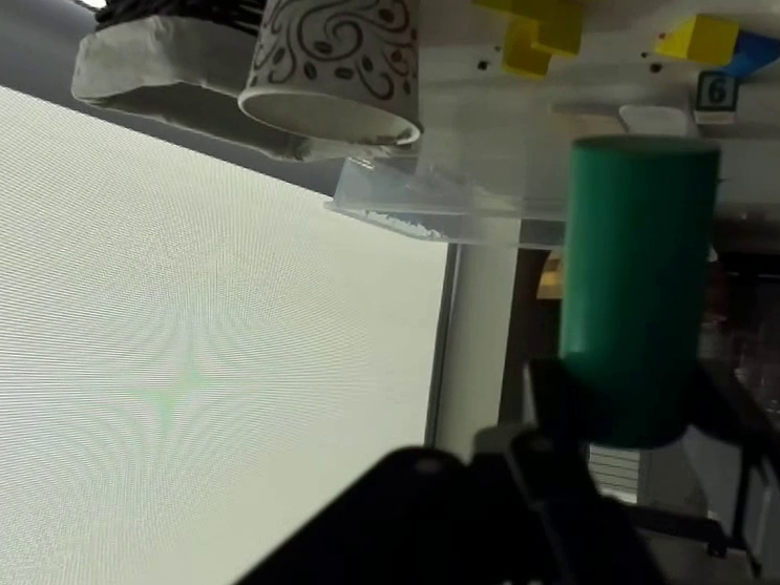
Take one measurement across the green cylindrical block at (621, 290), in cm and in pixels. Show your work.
Real span ≈ 2.8 cm
Edges: (563, 286), (704, 296)
Span in pixels = √((704 - 563)² + (296 - 286)²) = 141 px
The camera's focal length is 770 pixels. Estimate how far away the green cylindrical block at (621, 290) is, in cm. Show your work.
Distance from the camera = focal length · real span / span in pixels = 770 · 2.8 / 141 = 15.3 cm
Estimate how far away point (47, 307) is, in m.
0.654
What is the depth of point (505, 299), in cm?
116.3
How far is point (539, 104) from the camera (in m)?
0.661
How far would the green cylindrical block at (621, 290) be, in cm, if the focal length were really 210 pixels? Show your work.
Distance from the camera = focal length · real span / span in pixels = 210 · 2.8 / 141 = 4.2 cm
